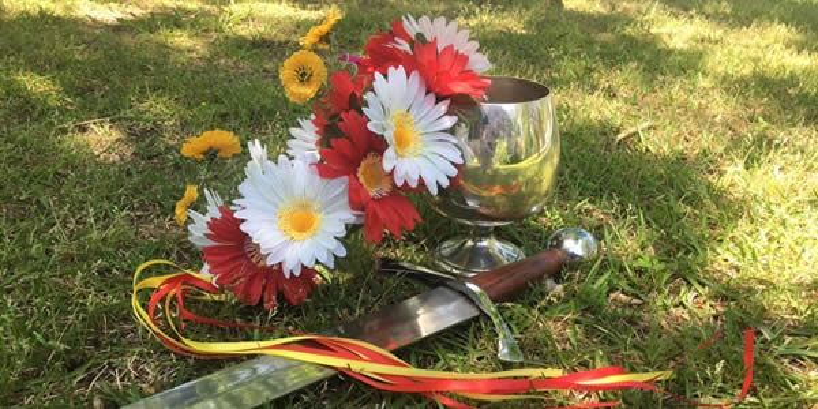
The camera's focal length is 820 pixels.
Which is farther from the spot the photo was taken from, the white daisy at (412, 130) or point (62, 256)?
Point (62, 256).

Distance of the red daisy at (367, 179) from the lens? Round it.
61cm.

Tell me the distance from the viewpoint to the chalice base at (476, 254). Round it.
75cm.

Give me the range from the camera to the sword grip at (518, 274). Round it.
69cm.

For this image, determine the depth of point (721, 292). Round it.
75cm.

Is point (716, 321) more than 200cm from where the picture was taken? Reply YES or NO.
NO.

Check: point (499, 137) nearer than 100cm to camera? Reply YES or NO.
YES.

